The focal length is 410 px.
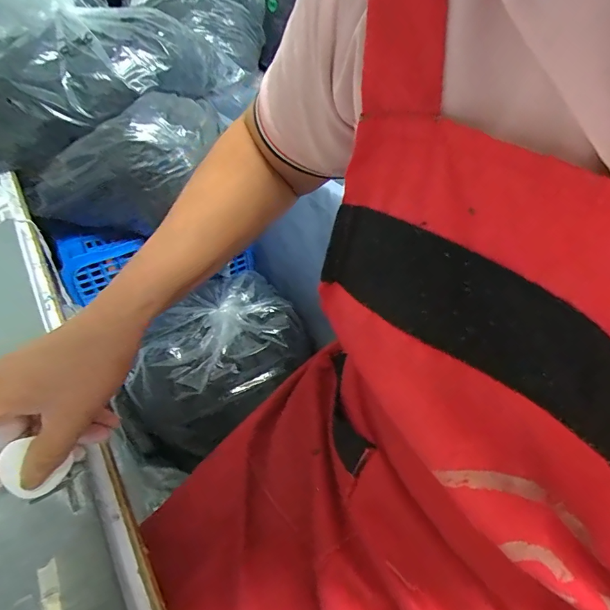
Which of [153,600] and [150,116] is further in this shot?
[150,116]

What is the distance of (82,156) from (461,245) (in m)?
0.704

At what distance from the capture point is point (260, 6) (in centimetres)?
109.3

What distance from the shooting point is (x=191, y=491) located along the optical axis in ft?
1.222

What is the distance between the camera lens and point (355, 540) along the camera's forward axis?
0.906ft

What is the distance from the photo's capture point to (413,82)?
0.174 m

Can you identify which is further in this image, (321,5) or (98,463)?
(98,463)

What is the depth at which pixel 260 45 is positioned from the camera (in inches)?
44.27

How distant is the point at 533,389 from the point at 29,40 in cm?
86.1

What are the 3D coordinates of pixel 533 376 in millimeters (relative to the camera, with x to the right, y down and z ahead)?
(93, 29, 169)

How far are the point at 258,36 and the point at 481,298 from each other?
118.5cm

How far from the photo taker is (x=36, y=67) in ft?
2.109

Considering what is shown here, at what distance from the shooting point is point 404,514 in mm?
252

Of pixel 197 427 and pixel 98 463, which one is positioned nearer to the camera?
pixel 98 463

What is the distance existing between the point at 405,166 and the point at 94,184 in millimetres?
706

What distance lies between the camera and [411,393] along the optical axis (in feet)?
0.603

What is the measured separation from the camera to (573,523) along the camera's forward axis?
171 mm

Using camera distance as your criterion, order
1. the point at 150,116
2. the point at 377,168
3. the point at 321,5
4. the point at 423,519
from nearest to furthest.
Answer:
the point at 377,168 < the point at 321,5 < the point at 423,519 < the point at 150,116

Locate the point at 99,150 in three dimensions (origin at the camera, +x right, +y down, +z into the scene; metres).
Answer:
(-0.339, -0.255, 0.680)

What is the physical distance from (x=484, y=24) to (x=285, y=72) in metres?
0.157

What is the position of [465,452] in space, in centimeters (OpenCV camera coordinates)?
(6.8, 6.2, 17.4)

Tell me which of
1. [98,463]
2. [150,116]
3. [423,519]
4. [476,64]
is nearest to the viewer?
[476,64]

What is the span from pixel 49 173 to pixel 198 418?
1.680ft
